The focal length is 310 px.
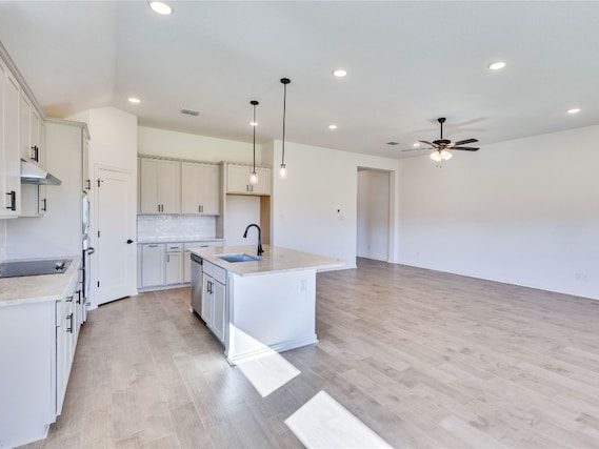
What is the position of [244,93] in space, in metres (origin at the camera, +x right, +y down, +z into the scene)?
(-0.68, -1.65, 3.96)

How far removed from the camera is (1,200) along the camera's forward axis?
2058mm

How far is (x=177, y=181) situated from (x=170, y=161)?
0.36m

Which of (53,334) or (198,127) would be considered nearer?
(53,334)

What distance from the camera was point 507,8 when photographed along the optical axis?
86.7 inches

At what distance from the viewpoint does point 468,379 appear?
2570mm

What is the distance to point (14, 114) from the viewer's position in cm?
233

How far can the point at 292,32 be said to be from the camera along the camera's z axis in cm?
260

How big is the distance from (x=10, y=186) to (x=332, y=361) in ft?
9.22

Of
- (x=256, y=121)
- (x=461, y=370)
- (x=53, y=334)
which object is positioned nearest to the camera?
(x=53, y=334)

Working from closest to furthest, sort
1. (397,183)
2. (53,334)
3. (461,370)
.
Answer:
(53,334) → (461,370) → (397,183)

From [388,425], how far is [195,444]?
1.21 meters

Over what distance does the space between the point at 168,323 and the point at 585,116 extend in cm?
657

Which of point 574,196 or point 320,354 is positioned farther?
point 574,196

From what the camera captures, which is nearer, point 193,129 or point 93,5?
point 93,5

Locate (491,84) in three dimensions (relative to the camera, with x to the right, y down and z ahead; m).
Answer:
(2.20, -1.61, 3.51)

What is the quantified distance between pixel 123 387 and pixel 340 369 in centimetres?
174

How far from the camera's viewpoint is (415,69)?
320cm

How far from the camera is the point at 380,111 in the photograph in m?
4.57

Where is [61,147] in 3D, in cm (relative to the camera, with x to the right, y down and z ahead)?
(-248, -80, 339)

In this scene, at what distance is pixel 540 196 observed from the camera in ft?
18.5

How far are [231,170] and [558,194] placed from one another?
5968mm

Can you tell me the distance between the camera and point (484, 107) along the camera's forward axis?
4267mm
